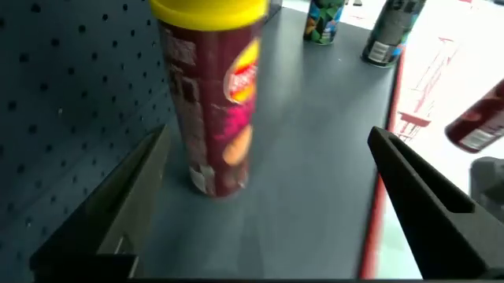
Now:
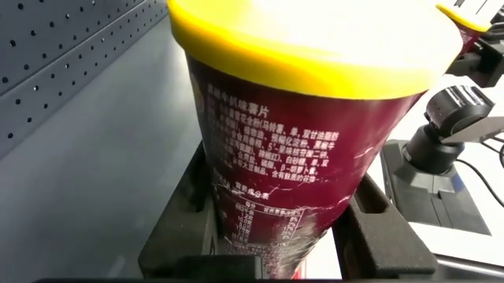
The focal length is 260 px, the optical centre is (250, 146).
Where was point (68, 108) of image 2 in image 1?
hidden
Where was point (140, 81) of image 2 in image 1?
[288, 88]
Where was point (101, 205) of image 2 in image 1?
[274, 169]
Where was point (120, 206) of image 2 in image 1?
[285, 172]
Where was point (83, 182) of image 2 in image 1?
[261, 153]
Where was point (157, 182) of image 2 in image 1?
[306, 162]
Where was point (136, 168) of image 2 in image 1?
[292, 150]
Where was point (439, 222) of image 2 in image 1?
out of view
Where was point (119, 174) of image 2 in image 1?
[282, 152]
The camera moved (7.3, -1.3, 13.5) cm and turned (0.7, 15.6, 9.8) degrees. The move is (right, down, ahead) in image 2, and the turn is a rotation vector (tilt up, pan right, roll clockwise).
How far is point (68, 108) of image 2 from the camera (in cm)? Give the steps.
Same point in image 1: hidden, so can't triangulate
Depth ≈ 30.9 cm
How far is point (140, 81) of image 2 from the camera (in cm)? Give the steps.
Same point in image 1: (288, 88)
Lens distortion: small
With the camera's turn undone = (288, 88) rotated by (-0.7, -15.6, -9.8) degrees = (207, 92)
Shift in x = 207 - 140 = 67 px
Pixels from centre = 207 - 250 = -43 px
Depth = (focal length * move right - pixels from centre * move ahead) / shift = (260 * 7.3 - (-43) * 13.5) / 67 = (1898 - (-580.5)) / 67 = 2478.5 / 67 = 37.0 cm
